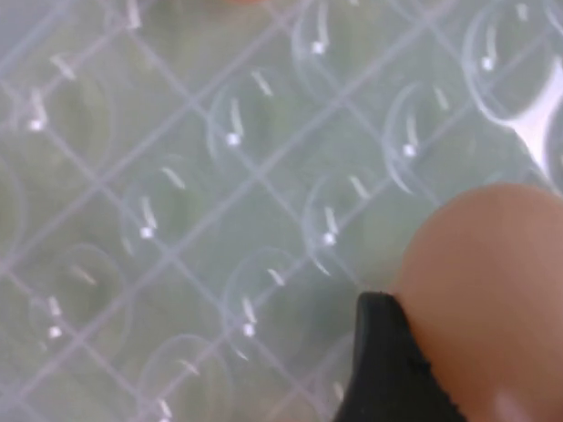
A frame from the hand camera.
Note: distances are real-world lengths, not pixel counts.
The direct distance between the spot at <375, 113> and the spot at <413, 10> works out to 0.05 m.
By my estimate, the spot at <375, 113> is 0.23 m from the camera.
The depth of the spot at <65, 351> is 0.22 m.
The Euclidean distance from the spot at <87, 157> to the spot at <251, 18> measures 0.09 m.
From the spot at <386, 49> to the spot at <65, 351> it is 0.18 m.
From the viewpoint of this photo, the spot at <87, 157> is 0.22 m away.
